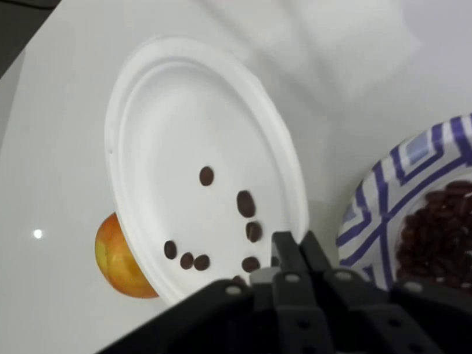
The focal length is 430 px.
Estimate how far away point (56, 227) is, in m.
0.467
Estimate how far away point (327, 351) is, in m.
0.089
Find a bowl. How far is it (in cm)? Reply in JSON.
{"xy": [415, 157], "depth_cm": 22.5}
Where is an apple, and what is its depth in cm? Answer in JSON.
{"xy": [122, 262], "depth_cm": 31.2}
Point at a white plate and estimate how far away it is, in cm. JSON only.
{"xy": [192, 133], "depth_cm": 20.6}
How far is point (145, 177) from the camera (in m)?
0.233
